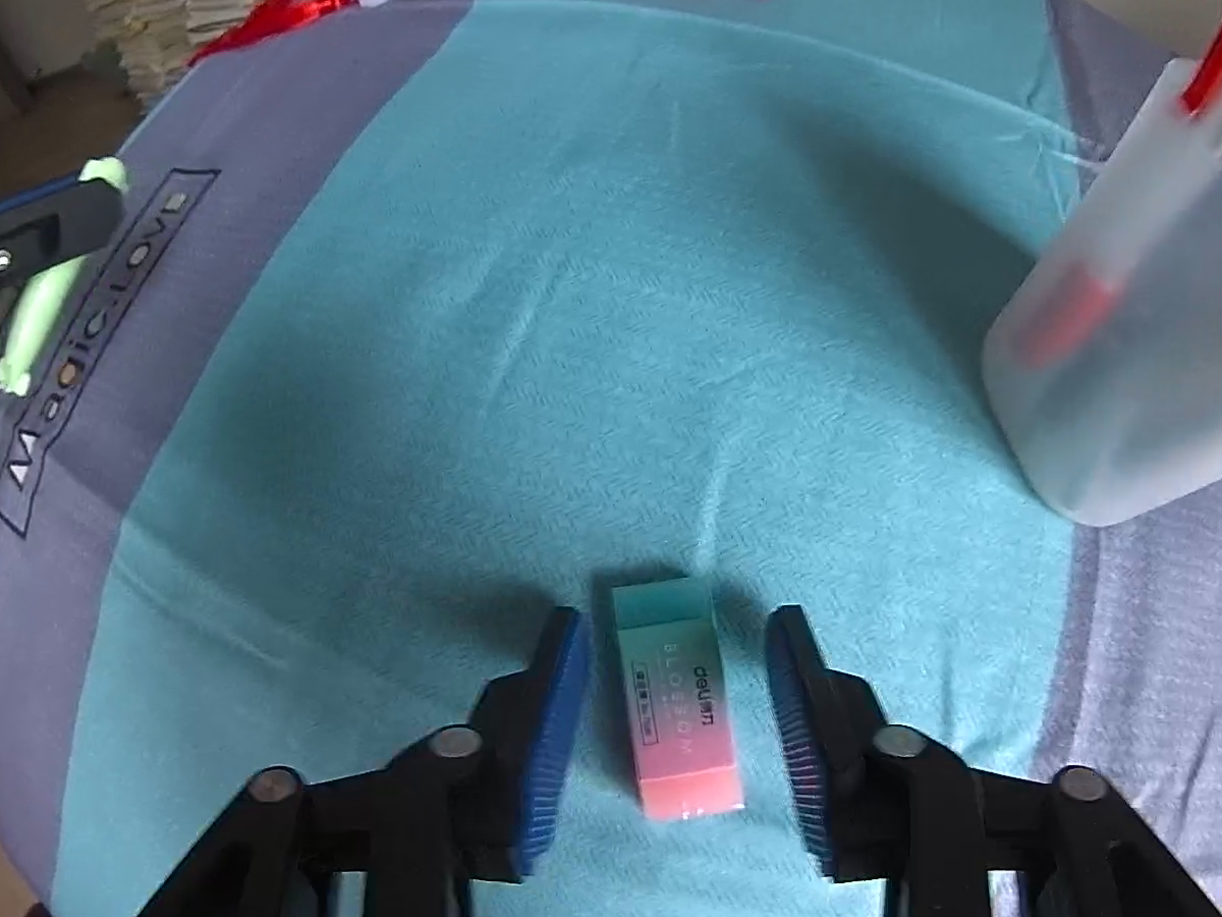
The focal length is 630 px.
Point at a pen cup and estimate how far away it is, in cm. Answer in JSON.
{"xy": [1163, 351], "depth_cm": 8.6}
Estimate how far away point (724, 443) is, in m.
0.14
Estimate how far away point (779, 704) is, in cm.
10.7
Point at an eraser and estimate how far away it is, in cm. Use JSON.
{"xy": [682, 742], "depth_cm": 11.3}
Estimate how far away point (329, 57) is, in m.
0.20
